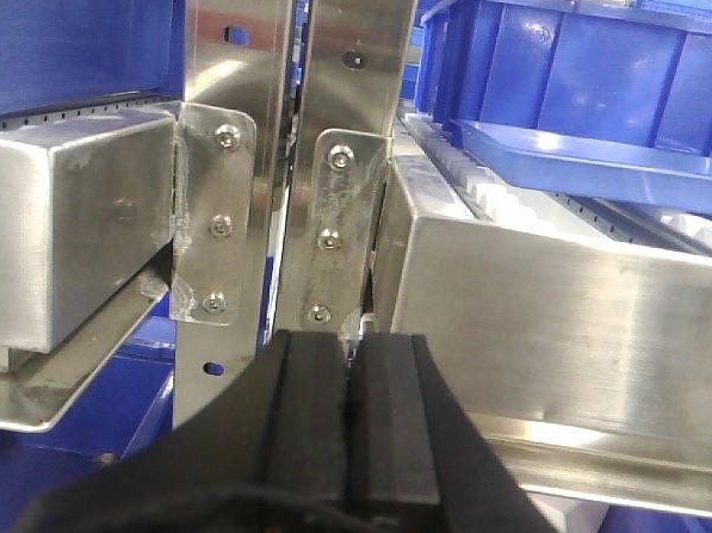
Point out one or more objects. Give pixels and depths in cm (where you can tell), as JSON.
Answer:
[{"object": "boxy steel rail", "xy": [66, 225], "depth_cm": 20.3}, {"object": "white rollers", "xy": [494, 202]}]

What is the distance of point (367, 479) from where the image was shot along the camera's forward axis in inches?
2.92

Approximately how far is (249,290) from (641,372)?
0.667ft

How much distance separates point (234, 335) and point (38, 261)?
171mm

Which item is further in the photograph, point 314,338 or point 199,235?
point 199,235

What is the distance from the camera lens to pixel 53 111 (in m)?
0.440

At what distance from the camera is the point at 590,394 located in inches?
8.60

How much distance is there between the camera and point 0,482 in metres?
0.852

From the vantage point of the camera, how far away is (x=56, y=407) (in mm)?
221

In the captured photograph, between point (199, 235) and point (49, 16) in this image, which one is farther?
point (49, 16)

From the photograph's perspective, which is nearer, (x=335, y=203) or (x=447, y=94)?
(x=335, y=203)

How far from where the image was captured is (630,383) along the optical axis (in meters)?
0.217

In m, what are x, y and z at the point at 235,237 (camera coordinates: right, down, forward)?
(-0.065, -0.016, 0.318)

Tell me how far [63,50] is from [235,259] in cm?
26.6

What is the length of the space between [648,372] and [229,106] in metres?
0.219

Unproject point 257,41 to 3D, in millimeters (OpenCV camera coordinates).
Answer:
(-48, -110, 283)

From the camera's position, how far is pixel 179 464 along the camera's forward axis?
0.070 meters

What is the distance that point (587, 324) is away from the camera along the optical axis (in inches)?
8.25
